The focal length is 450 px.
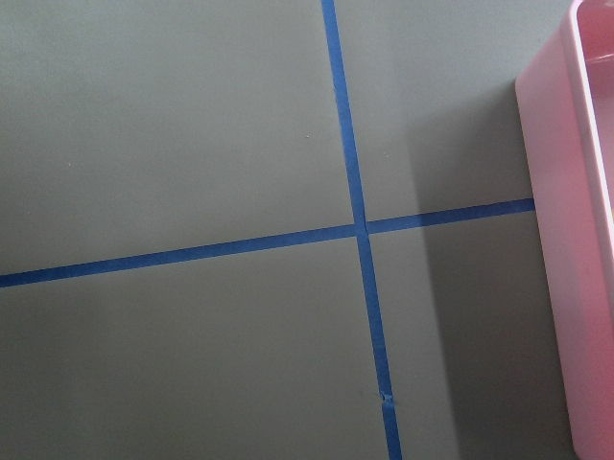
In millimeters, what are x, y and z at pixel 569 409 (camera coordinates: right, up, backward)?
(196, -133, -332)

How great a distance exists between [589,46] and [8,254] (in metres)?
0.474

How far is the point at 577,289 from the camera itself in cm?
29.1

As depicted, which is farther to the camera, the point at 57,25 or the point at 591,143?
the point at 57,25

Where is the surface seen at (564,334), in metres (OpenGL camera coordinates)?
(0.185, -0.074, -0.321)

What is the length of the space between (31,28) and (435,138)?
34.4 centimetres

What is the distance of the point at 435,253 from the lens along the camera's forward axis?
0.348m

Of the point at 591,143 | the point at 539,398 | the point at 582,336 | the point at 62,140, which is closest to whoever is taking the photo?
the point at 591,143

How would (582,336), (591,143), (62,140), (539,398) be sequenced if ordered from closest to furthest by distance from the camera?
(591,143) < (582,336) < (539,398) < (62,140)

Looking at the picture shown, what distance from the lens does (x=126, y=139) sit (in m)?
0.363

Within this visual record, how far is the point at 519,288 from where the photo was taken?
344 mm

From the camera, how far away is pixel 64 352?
0.363 metres

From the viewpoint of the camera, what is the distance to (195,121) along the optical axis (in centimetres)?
36.0

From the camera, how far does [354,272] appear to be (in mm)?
351

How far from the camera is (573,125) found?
26.2cm

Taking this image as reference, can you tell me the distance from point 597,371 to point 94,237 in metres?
0.375

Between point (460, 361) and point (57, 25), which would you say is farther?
point (57, 25)

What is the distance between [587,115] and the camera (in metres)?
0.246

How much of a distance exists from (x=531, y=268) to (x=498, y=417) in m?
0.117

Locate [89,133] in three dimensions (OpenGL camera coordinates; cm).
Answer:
(-17.8, 8.1, -36.5)

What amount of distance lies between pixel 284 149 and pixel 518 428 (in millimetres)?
283

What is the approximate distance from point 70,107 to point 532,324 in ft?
1.338
